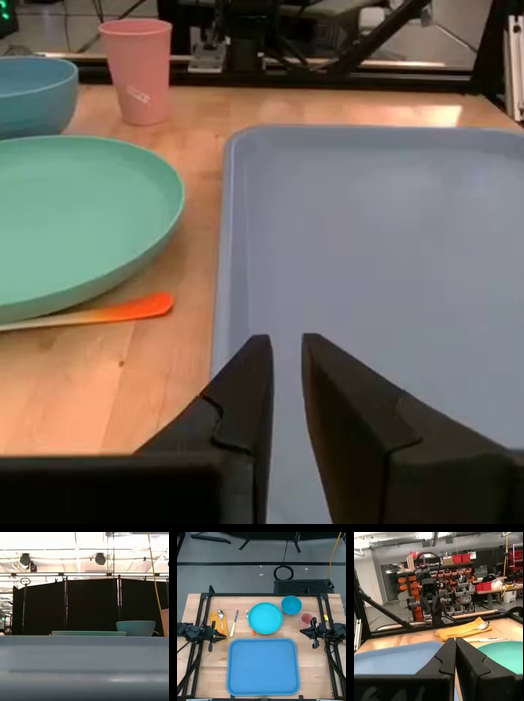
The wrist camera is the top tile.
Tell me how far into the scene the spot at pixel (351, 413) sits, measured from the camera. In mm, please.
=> around 71 mm
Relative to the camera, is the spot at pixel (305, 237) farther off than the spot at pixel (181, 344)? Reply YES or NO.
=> YES
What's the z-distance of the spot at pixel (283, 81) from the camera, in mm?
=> around 733 mm
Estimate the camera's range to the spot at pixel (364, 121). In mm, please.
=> around 634 mm
